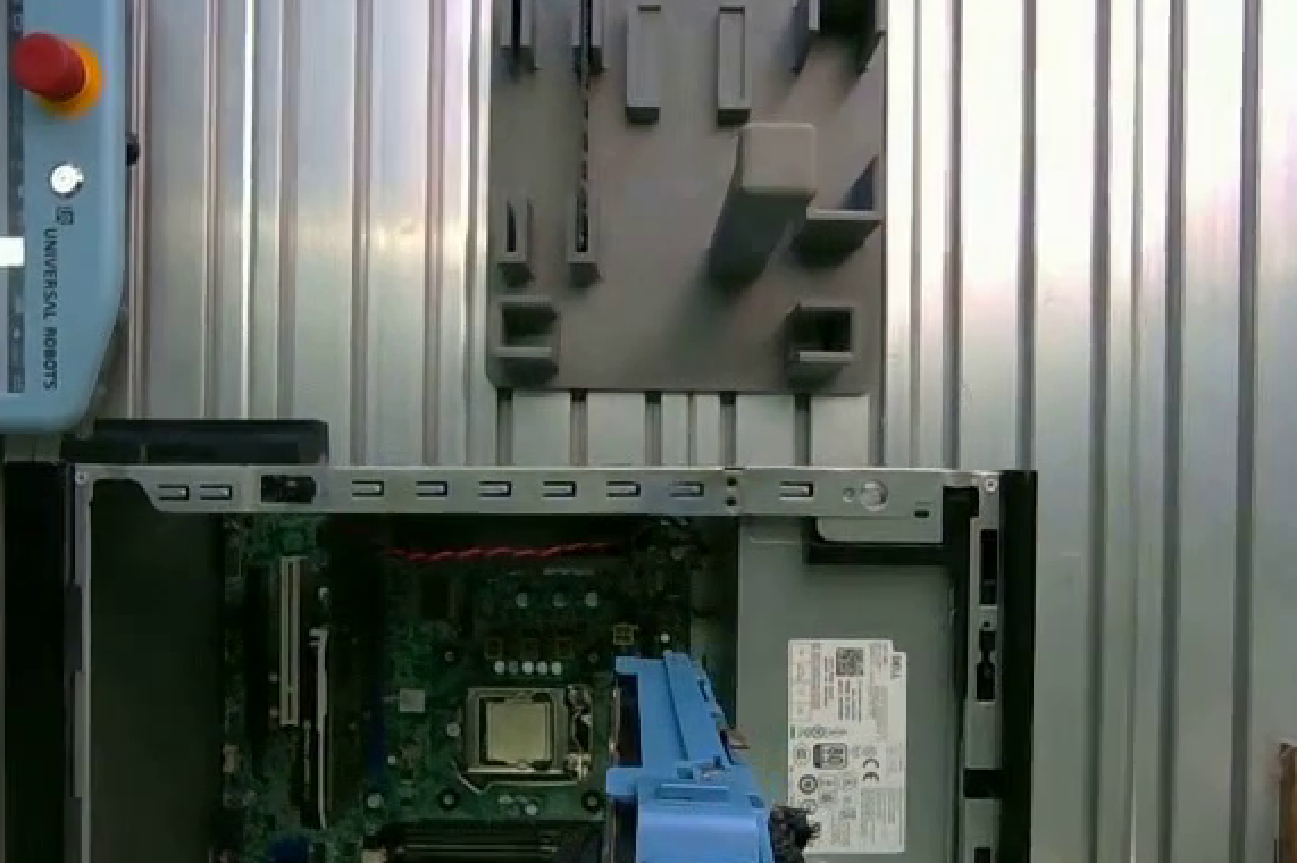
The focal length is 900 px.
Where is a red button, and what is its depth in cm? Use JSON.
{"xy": [46, 62], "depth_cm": 42.2}
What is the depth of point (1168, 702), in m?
0.48
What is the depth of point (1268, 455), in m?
0.48
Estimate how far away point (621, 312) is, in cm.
47.5
